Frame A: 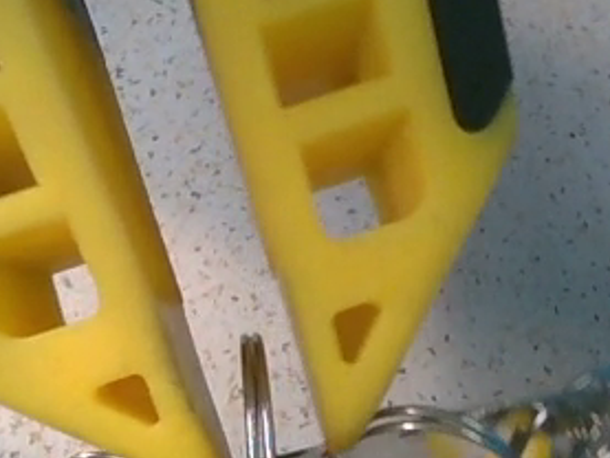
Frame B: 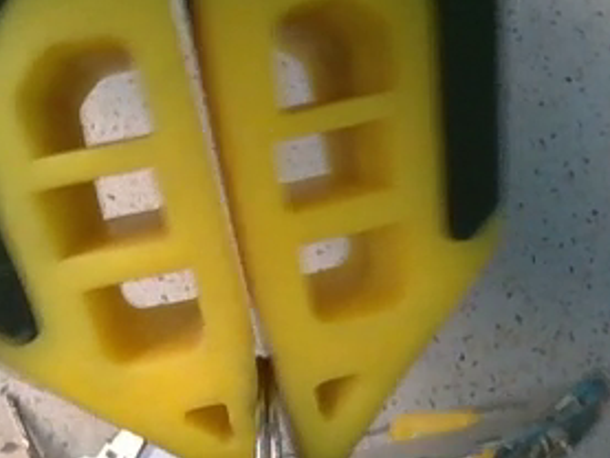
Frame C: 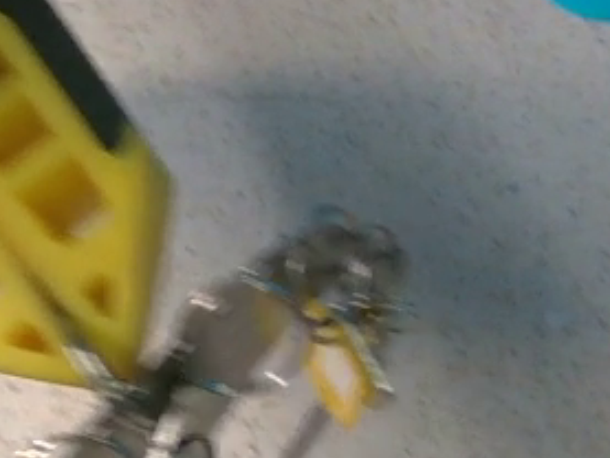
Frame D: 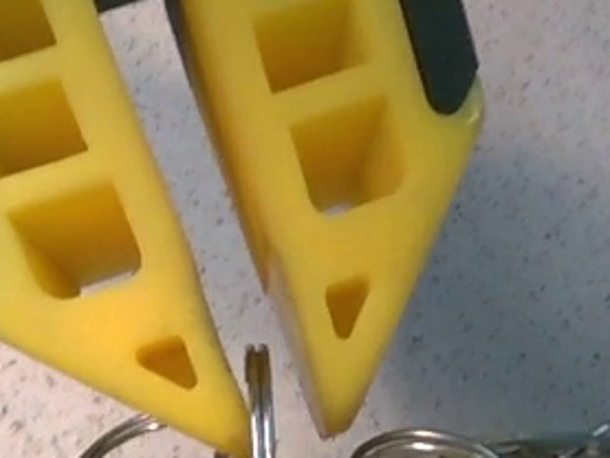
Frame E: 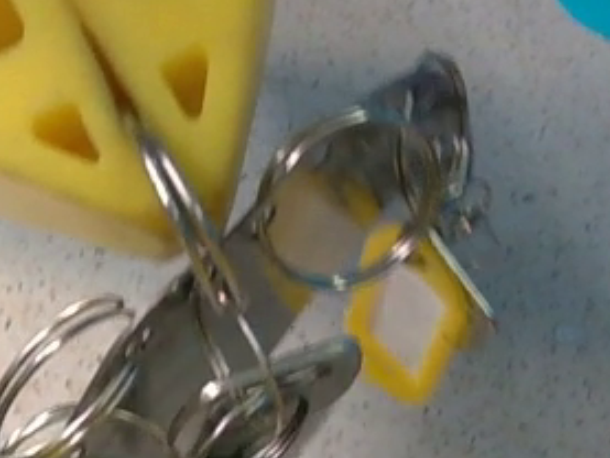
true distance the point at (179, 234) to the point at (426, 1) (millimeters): 382
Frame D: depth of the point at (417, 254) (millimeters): 89
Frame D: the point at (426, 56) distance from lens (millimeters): 87
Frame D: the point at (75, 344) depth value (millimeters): 83
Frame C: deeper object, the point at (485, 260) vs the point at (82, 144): point at (485, 260)
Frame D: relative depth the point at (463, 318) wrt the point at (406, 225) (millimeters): 259
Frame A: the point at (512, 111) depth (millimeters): 81
